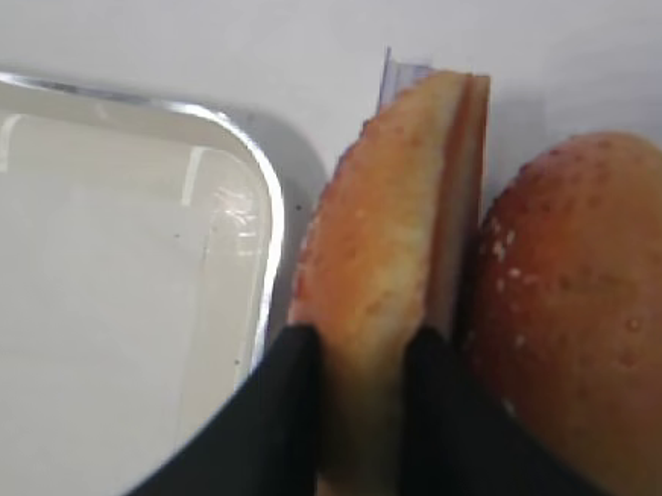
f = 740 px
Give me the range from the camera to pixel 199,369. I need it in m.
Answer: 0.226
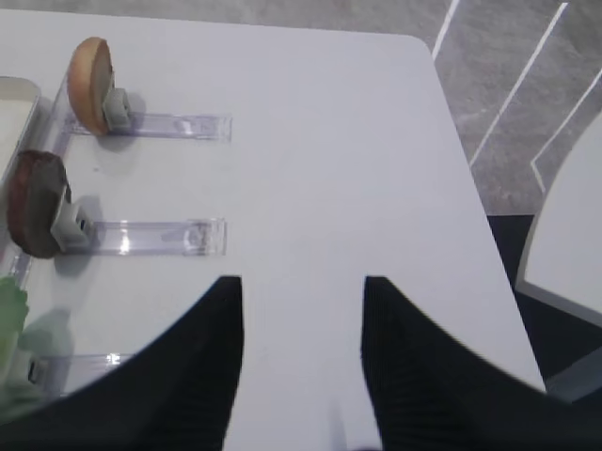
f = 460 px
Give me the range from the camera to pixel 97,181. I need it in m.
Answer: 0.460
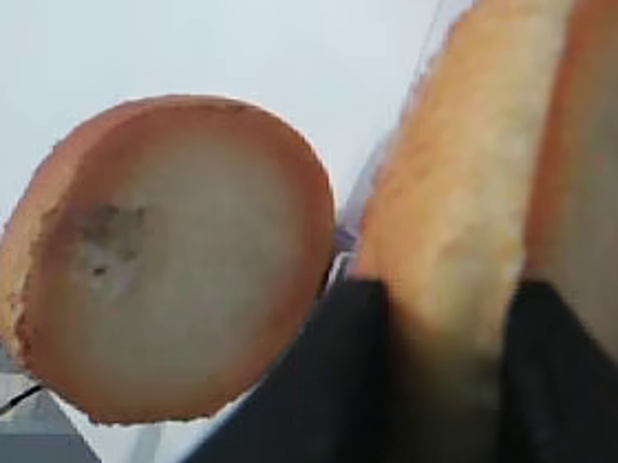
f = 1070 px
Give me the range from the camera to pixel 235,391. I need it in m.
Answer: 0.327
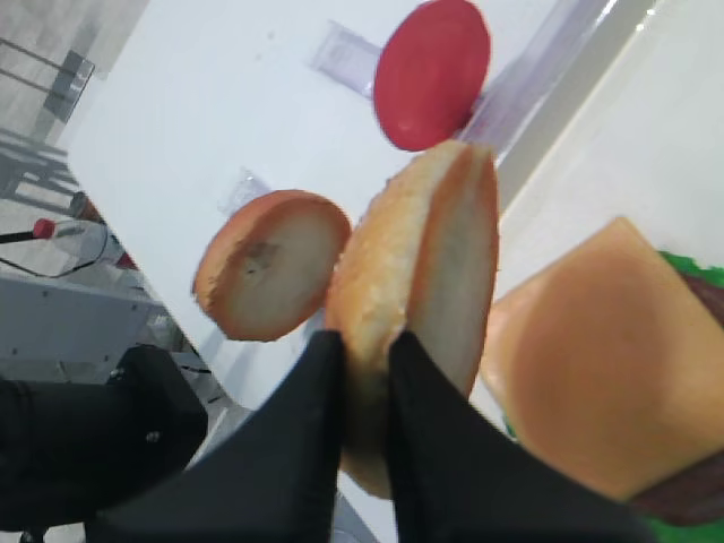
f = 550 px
Give me the range from the camera to pixel 86,457. I need it in m.
Answer: 0.369
